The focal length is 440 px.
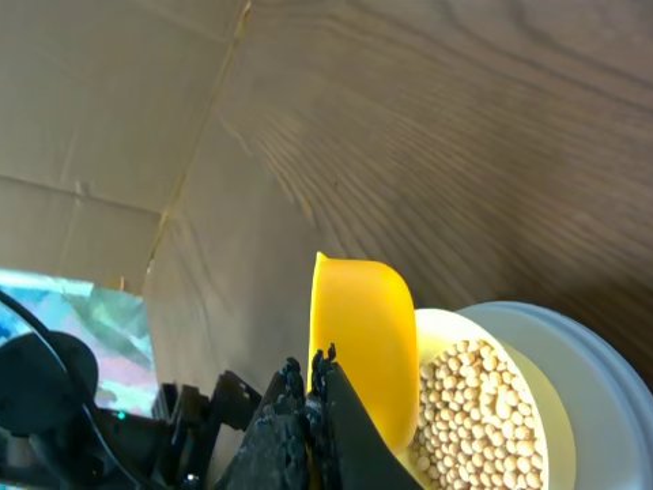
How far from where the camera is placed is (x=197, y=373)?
0.642 metres

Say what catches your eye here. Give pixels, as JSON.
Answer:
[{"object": "scoop", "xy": [366, 350]}]

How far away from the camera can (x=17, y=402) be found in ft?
0.702

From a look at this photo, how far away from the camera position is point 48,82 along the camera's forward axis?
725 mm

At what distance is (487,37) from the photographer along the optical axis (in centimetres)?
34.6

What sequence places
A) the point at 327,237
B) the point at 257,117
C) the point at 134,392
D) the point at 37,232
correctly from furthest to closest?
the point at 134,392 > the point at 37,232 > the point at 257,117 > the point at 327,237

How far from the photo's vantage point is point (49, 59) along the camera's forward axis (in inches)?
27.87

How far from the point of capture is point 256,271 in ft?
1.848

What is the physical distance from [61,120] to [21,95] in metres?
0.072

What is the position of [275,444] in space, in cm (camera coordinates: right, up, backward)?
(-0.8, -2.9, -6.4)

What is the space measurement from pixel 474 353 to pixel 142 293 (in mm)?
916

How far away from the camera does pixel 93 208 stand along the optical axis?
87.6 cm

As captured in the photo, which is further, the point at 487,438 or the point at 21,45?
the point at 21,45

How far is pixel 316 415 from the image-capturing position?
0.077 meters

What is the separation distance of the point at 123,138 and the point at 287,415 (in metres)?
0.879

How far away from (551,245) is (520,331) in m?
0.068

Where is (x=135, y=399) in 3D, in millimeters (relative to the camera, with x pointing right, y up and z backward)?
(-470, -380, -1051)

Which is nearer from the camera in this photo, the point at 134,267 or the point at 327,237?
the point at 327,237
